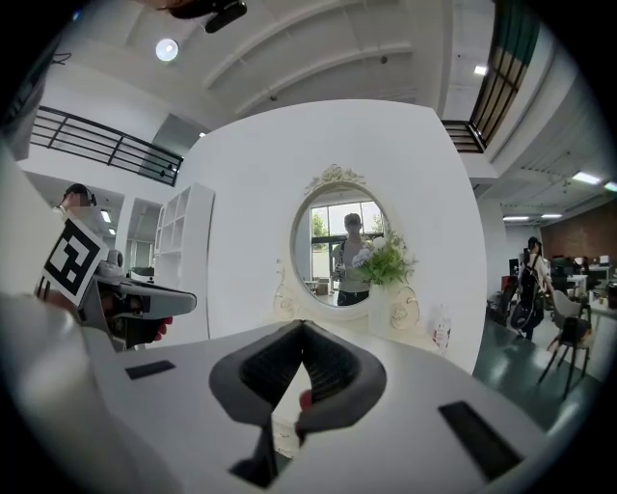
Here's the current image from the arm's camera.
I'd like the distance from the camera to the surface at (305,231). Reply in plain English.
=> About 0.718 metres from the camera.
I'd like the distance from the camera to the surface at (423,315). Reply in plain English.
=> About 0.444 metres from the camera.
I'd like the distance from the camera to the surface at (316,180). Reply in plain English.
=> About 0.690 metres from the camera.
